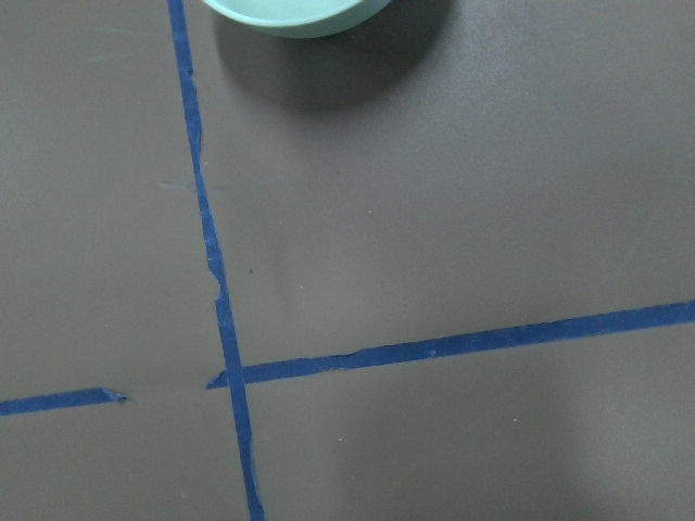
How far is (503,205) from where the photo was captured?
9.91 inches

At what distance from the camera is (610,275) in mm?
240

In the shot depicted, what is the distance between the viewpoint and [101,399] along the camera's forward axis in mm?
309

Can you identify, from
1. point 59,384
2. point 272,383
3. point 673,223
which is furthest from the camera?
point 59,384

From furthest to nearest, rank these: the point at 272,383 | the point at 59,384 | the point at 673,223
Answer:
the point at 59,384, the point at 272,383, the point at 673,223

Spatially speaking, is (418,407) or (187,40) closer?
(418,407)

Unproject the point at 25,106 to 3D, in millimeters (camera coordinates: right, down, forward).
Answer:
(-207, -97, 320)

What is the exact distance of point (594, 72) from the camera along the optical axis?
0.790ft

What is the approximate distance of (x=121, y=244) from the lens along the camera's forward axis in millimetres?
305

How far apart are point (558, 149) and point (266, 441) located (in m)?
0.22

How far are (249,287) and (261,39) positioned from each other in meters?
0.14

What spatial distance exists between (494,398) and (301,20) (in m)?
0.20

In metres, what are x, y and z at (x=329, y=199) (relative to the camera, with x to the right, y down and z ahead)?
(-0.011, -0.033, 0.273)

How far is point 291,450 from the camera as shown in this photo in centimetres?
28.0

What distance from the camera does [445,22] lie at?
0.844ft

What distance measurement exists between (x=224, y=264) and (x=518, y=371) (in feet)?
0.56

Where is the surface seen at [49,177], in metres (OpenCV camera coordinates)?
(-0.189, -0.051, 0.317)

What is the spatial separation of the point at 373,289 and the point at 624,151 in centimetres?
13.9

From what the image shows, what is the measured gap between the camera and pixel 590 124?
24.2 cm

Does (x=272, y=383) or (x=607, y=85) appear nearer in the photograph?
(x=607, y=85)

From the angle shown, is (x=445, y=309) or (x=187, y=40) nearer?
(x=445, y=309)

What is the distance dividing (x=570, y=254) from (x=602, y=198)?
1.20 inches

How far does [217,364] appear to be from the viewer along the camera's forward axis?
290 mm
